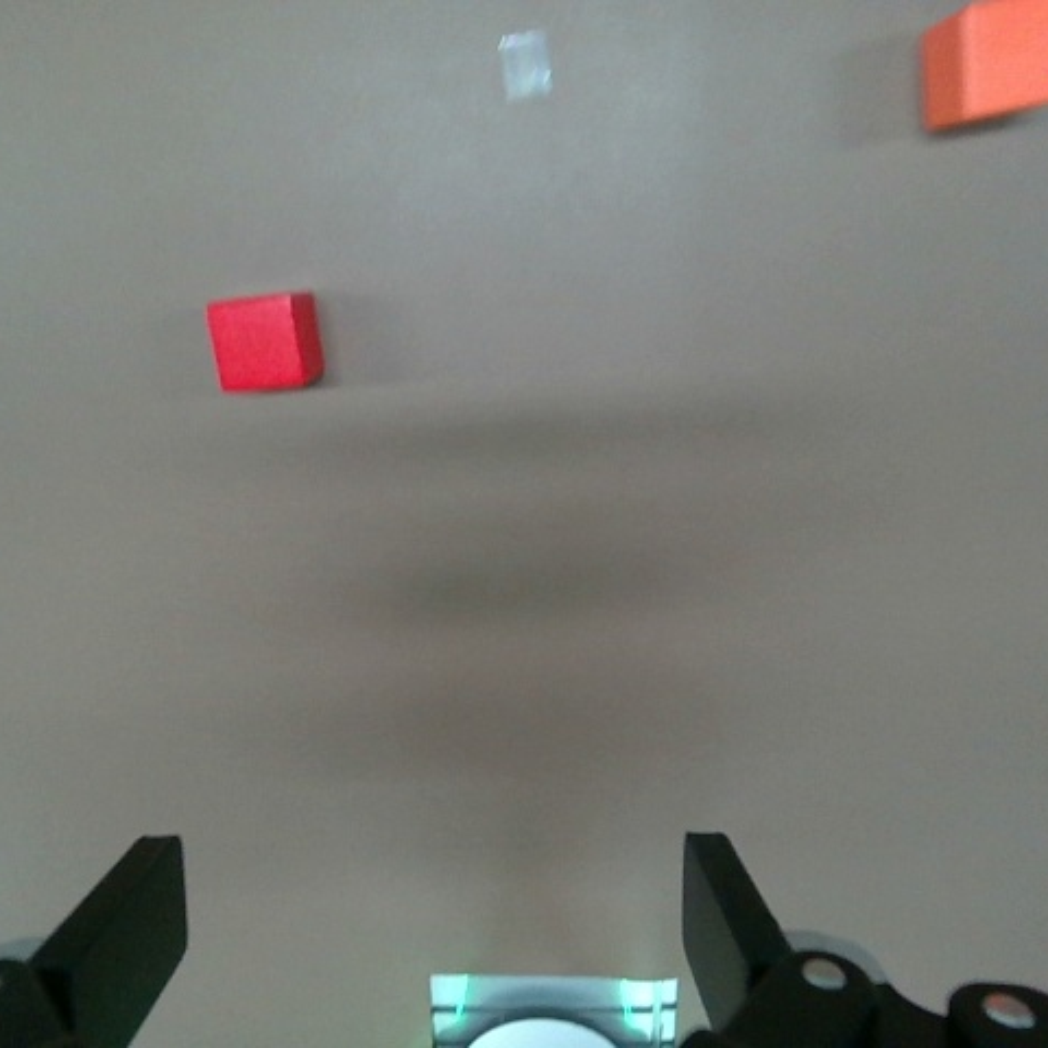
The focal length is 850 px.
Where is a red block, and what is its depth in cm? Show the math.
Position in the image: (267, 343)
Endpoints: (215, 348), (317, 337)
Span in the image = √((317 - 215)² + (348 - 337)²) = 103 px
Real span ≈ 5.7 cm
Depth = focal length · real span / span in the image = 850 · 5.7 / 103 = 47.0 cm
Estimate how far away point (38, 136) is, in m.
0.482
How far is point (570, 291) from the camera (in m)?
0.494
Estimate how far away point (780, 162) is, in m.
0.466
